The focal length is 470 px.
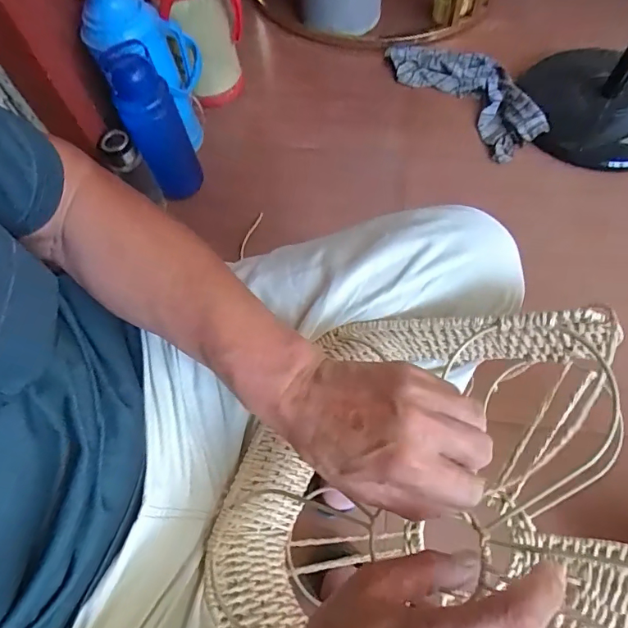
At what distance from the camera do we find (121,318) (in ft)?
1.199

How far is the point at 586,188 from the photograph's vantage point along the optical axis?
3.286 feet

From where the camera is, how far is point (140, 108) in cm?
85.1

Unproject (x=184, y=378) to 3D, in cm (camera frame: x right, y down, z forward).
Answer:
(-11.4, 5.7, 41.0)

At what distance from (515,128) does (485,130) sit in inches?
2.51

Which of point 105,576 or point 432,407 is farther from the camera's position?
point 105,576

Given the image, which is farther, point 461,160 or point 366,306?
point 461,160

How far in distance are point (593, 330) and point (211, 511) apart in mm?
344

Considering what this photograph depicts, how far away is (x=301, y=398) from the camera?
308 mm

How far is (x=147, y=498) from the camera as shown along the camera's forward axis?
0.353 meters

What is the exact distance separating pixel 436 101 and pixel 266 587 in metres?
1.108

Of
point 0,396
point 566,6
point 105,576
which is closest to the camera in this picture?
point 0,396

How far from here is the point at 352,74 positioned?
1175mm

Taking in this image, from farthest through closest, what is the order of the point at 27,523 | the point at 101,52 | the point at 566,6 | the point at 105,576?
1. the point at 566,6
2. the point at 101,52
3. the point at 105,576
4. the point at 27,523

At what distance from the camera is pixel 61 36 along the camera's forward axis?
2.582 feet

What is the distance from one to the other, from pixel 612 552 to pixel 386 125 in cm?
103.4

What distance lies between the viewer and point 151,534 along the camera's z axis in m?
0.355

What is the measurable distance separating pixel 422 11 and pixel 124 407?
1.332 m

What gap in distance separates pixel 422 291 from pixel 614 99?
1019mm

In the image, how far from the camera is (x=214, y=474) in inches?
16.39

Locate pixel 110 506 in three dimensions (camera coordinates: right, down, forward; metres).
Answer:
(-0.139, 0.132, 0.319)

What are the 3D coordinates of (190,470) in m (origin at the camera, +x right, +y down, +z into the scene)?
(-0.106, 0.134, 0.401)

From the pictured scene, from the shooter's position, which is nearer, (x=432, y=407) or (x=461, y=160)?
(x=432, y=407)
